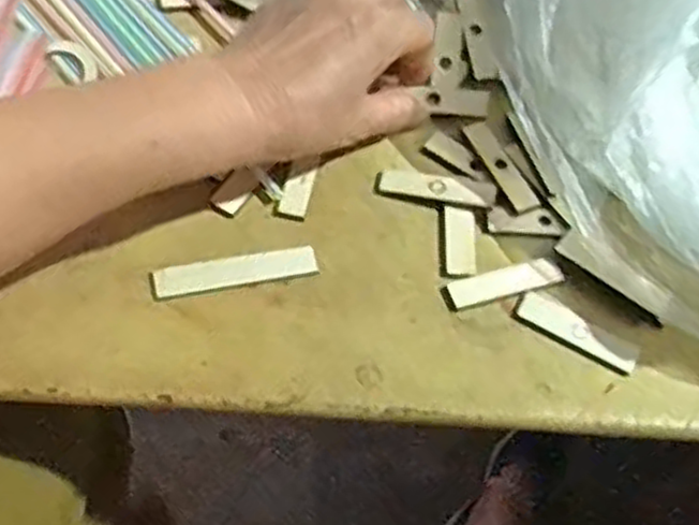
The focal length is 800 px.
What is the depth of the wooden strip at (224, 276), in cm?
39.3
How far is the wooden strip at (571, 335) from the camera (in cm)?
39.1
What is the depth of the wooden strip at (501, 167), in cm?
42.6
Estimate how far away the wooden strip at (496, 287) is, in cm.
40.1
